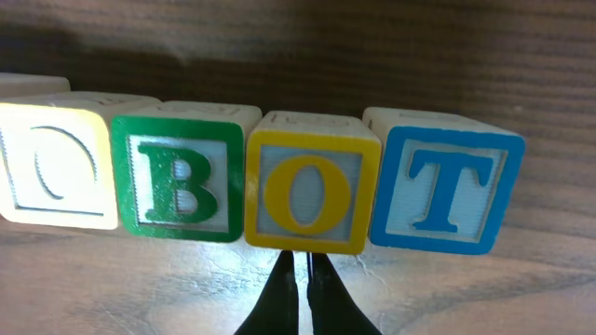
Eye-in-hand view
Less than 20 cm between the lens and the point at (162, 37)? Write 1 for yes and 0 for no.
1
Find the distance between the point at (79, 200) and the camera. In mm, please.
Roughly 71 mm.
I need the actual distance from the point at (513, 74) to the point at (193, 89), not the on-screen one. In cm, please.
roughly 9.6 cm
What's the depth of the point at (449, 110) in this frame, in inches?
Depth: 3.6 in.
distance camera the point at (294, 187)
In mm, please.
Its depth is about 68 mm.
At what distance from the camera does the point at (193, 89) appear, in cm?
Looks like 9.3 cm.
